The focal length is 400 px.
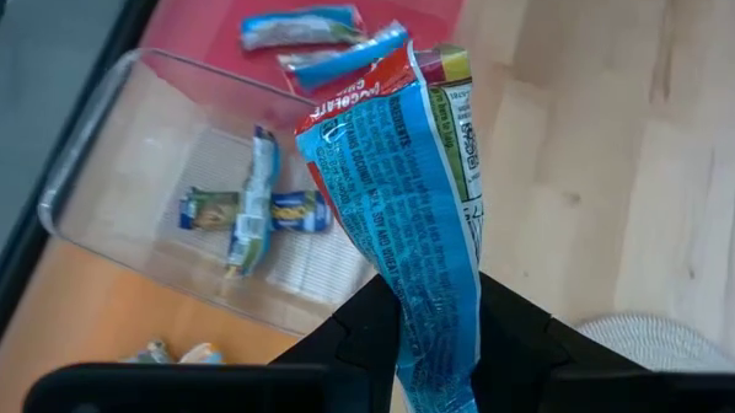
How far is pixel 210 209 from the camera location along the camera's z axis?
368 mm

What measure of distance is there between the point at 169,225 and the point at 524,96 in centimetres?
38.3

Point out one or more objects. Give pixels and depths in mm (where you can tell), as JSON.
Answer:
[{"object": "clear bin", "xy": [128, 223]}, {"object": "wrapper", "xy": [438, 327], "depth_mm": 80}, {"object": "bright blue granola bar", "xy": [400, 173], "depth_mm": 74}]

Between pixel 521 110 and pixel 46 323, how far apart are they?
1.655 ft

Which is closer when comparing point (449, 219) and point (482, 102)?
point (449, 219)

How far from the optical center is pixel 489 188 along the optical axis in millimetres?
395

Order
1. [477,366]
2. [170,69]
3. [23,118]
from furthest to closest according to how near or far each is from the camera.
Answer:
[23,118] → [170,69] → [477,366]

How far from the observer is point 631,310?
361 millimetres

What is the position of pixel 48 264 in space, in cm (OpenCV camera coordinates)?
(-30.4, 5.6, 38.2)

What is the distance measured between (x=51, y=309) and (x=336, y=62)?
0.352 m

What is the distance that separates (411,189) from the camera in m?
0.075

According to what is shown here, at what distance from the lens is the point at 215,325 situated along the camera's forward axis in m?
0.361

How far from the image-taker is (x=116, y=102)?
1.369ft

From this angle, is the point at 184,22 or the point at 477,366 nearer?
the point at 477,366

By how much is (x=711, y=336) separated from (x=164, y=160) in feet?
1.804

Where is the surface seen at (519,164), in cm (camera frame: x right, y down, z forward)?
(15.4, -4.3, 40.0)

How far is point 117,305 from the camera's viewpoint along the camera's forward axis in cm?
36.8

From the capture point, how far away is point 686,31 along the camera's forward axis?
1.422 feet
